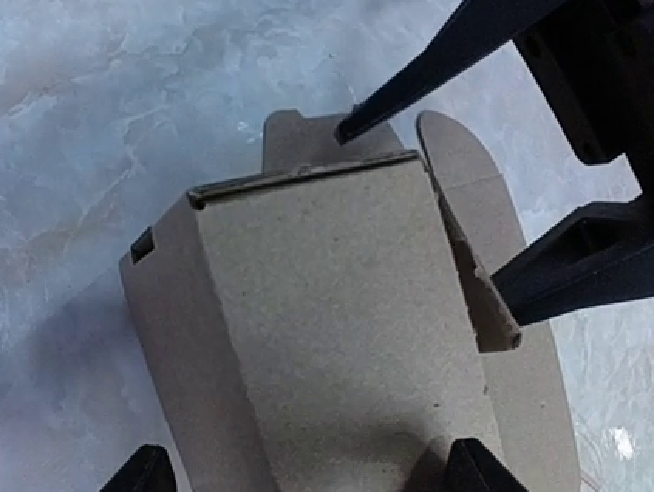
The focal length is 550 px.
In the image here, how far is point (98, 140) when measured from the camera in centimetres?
16.9

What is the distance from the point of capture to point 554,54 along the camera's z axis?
0.144 meters

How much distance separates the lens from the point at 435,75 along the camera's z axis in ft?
0.435

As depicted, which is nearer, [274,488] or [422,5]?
[274,488]

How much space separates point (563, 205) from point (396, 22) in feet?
0.473

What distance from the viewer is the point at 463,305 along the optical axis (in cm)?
10.8

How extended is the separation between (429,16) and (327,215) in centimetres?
21.5

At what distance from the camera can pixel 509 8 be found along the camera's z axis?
0.392ft

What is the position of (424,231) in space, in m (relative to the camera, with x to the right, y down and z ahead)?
(0.019, -0.003, 0.106)

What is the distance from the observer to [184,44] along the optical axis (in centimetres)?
19.2

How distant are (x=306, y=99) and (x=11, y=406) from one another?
15.8cm

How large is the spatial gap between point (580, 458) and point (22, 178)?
30.4 centimetres

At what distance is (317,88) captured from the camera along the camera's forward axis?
0.724 ft

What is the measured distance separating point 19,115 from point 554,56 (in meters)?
0.168

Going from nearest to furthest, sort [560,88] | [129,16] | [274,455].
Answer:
1. [274,455]
2. [560,88]
3. [129,16]

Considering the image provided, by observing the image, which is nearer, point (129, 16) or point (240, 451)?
point (240, 451)

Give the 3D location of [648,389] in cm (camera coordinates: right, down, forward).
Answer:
(22.3, 10.3, 32.7)

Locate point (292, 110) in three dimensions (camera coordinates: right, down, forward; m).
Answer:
(-0.013, -0.054, 0.212)

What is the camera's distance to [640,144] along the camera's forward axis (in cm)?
13.3

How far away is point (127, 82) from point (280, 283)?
0.124m

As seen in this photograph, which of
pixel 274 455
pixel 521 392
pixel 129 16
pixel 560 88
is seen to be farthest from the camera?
pixel 521 392

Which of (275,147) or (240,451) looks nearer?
(240,451)

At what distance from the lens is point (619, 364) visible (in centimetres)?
30.9
